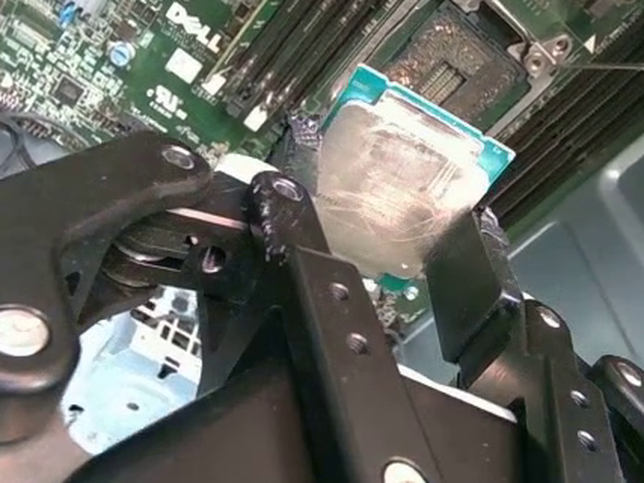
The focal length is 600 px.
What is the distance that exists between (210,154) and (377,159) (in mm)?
172

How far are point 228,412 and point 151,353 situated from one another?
0.686ft

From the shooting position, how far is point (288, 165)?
129 mm

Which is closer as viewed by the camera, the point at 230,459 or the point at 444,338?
the point at 230,459

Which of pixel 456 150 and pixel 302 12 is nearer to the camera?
pixel 456 150

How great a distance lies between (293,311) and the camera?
0.083 meters

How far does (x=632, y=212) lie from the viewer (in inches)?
10.30

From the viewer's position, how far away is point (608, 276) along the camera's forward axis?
0.823 ft

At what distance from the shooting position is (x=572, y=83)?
26.5cm

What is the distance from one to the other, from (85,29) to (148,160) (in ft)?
0.652

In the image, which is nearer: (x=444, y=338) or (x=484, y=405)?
(x=484, y=405)

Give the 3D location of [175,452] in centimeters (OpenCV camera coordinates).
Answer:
(-1.5, 2.1, 6.1)

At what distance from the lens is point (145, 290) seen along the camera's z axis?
102 mm

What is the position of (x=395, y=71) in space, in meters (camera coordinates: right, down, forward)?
(0.033, -0.076, 0.265)

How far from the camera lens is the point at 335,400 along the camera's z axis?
0.224 ft

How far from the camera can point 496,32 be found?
25.3 cm

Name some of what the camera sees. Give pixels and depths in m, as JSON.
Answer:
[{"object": "cpu", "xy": [386, 183], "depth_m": 0.144}]

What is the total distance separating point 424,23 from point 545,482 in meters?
0.217
